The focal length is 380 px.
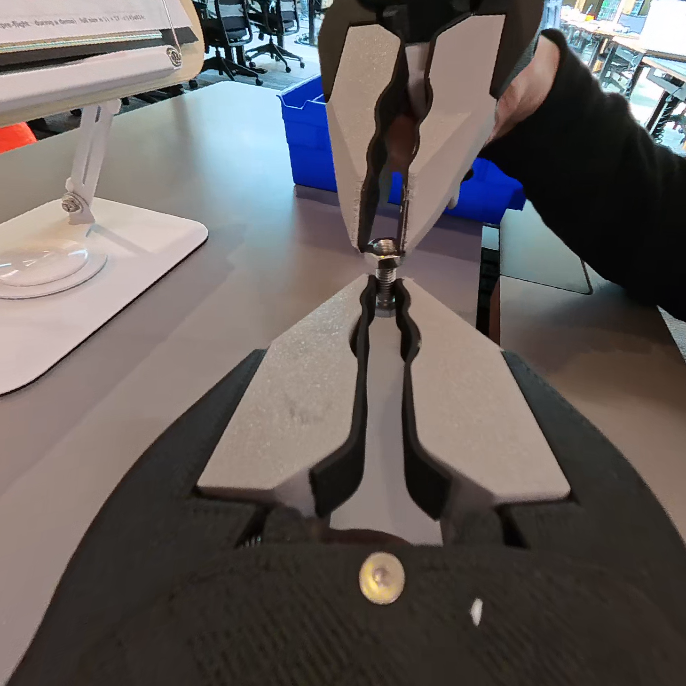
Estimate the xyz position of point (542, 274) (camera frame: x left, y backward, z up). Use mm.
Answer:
(-210, -368, 72)

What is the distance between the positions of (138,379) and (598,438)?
0.265 m

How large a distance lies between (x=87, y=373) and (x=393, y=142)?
0.239m

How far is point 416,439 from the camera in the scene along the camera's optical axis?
0.240ft

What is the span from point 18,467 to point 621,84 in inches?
248.98

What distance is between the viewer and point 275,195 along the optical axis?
455 mm

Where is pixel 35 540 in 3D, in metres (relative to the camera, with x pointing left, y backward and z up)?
(0.139, -0.201, -0.089)

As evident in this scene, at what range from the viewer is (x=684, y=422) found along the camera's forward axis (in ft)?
0.817

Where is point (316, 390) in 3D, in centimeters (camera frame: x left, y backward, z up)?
(0.5, -8.6, -1.0)

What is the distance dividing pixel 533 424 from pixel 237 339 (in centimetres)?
24.7

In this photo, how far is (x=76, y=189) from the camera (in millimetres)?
360

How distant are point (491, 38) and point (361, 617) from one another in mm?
177

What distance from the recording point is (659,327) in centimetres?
31.8

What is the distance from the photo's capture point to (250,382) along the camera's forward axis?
0.090m

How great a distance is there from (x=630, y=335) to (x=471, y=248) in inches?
6.84

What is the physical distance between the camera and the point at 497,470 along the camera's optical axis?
6.7 centimetres

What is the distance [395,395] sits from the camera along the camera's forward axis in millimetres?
260

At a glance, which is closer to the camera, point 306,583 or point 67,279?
point 306,583

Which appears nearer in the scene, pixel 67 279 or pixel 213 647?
pixel 213 647

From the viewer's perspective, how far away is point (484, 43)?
128mm
